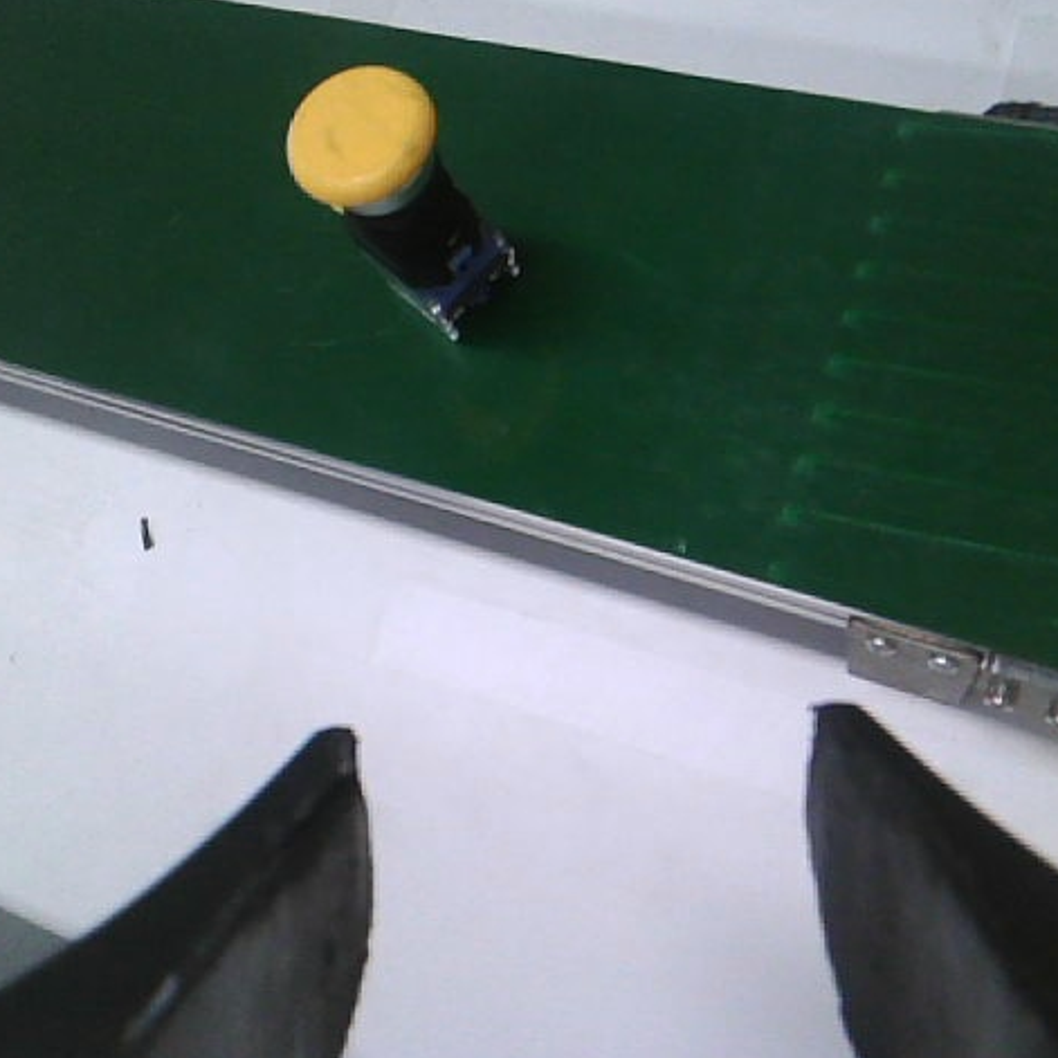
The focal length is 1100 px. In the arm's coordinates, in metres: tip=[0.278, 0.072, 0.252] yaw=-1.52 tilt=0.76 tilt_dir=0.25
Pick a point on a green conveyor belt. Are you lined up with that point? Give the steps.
Green conveyor belt: pixel (944, 374)
Spot straight below the gripper: (752, 898)
Gap right in the image ≈ 0.067 m
Gap up in the image ≈ 0.127 m
Image right, in the arm's axes = (cos(yaw), sin(yaw)) = (cos(-1.52), sin(-1.52)) = (0.051, -0.999)
Image up, in the arm's axes = (-sin(yaw), cos(yaw)) = (0.999, 0.051)
Move = gap right × image right + gap up × image up = 0.067 × (0.051, -0.999) + 0.127 × (0.999, 0.051) = (0.130, -0.060) m
Goal = tip + move = (0.278, 0.072) + (0.130, -0.060) = (0.408, 0.012) m
Distance to move = √(0.130² + (-0.060)²) = 0.143 m
Lined up (within 0.02 m)? 0.143 ≥ 0.02, so no
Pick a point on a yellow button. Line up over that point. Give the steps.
Yellow button: pixel (365, 126)
Spot straight below the gripper: (752, 898)
Gap right in the image ≈ -0.063 m
Gap up in the image ≈ 0.159 m
Image right, in the arm's axes = (cos(yaw), sin(yaw)) = (cos(-1.52), sin(-1.52)) = (0.051, -0.999)
Image up, in the arm's axes = (-sin(yaw), cos(yaw)) = (0.999, 0.051)
Move = gap right × image right + gap up × image up = -0.063 × (0.051, -0.999) + 0.159 × (0.999, 0.051) = (0.156, 0.071) m
Goal = tip + move = (0.278, 0.072) + (0.156, 0.071) = (0.434, 0.143) m
Distance to move = √(0.156² + 0.071²) = 0.171 m
Lined up to begin with (within 0.02 m)? 0.171 ≥ 0.02, so no
